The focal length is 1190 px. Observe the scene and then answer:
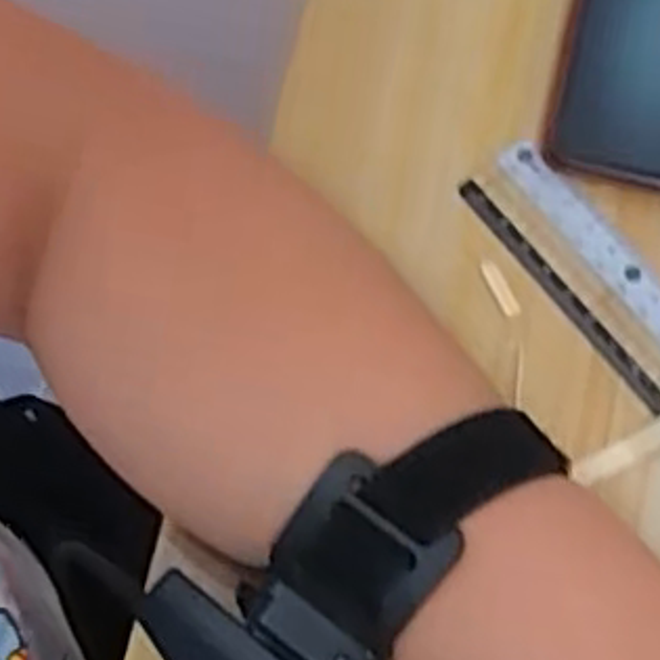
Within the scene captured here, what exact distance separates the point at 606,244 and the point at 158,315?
141 mm

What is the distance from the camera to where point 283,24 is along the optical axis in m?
0.47

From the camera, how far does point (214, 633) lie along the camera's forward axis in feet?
0.96

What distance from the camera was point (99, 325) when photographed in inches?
11.80

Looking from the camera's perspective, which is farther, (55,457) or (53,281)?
(55,457)

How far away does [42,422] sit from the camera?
576 millimetres

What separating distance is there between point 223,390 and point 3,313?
0.06 m

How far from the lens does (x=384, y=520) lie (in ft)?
0.88

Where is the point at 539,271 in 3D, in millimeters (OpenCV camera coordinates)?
(63, -18, 358)

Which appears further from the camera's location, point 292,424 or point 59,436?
point 59,436

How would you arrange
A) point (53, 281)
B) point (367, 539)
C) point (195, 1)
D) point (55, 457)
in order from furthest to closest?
point (55, 457) → point (195, 1) → point (53, 281) → point (367, 539)

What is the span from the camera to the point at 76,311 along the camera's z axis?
0.981 ft

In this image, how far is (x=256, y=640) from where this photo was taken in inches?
11.33

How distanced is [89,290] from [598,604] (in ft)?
0.47

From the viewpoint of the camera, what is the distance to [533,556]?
0.27m

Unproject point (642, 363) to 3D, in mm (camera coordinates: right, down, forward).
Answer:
(92, 10, 347)

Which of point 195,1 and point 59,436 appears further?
point 59,436

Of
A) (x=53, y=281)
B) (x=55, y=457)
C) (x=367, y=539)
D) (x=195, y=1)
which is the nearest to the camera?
(x=367, y=539)

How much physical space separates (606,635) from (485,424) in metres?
0.06

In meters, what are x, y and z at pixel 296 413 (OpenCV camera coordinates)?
(-0.009, 0.022, 0.306)

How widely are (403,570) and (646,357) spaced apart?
12.2cm

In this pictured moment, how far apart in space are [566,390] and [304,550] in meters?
0.11

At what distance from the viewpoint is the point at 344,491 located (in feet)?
0.89
